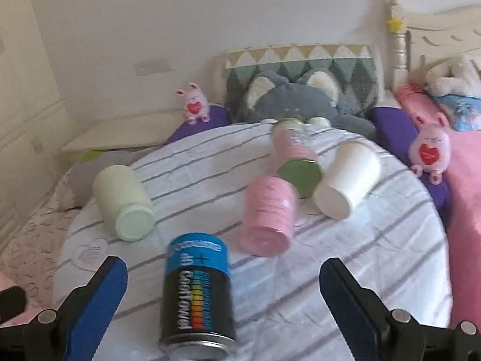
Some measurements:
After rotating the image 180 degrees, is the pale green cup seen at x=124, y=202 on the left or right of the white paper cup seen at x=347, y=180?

right

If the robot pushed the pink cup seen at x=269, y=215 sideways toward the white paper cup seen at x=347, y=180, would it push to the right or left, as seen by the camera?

right

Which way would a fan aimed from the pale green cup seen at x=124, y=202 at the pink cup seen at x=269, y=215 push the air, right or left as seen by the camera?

right

